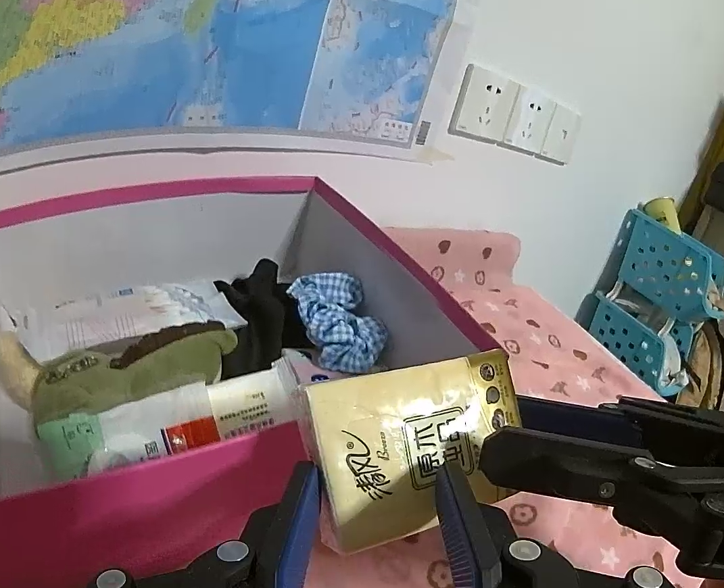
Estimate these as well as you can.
The spot at pixel column 174, row 132 vs the spot at pixel column 156, row 411: is the first one farther from the camera?
Yes

Is the spot at pixel column 463, row 445 nearer the camera than the spot at pixel column 391, row 65, or is it the reverse?
The spot at pixel column 463, row 445

Is it the spot at pixel column 378, row 395 or the spot at pixel column 161, row 192 that's farther from the camera?
The spot at pixel column 161, row 192

